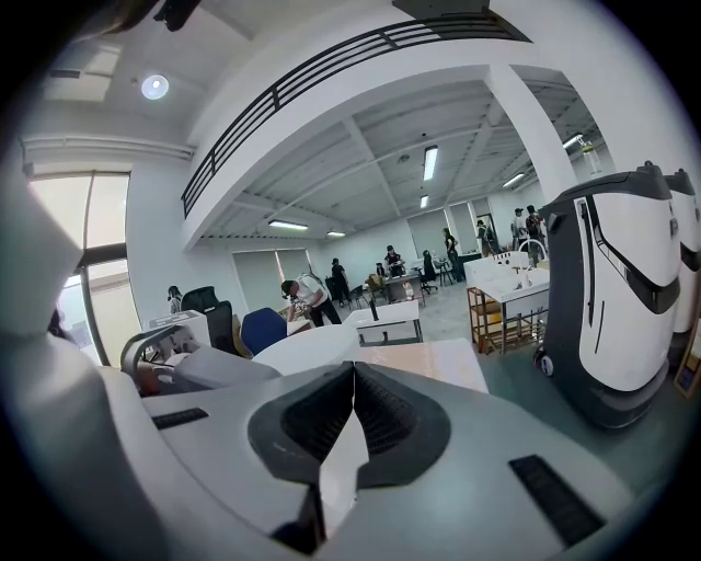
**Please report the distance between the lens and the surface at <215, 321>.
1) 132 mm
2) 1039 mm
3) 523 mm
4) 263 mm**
2

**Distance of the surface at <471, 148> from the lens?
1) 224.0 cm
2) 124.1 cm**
1

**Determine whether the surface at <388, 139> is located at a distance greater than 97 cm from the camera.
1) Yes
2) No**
1

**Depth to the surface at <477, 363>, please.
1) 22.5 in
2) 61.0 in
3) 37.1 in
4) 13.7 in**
4

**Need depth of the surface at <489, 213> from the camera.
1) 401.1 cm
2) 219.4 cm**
1

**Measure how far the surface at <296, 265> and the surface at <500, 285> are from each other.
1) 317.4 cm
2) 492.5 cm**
2

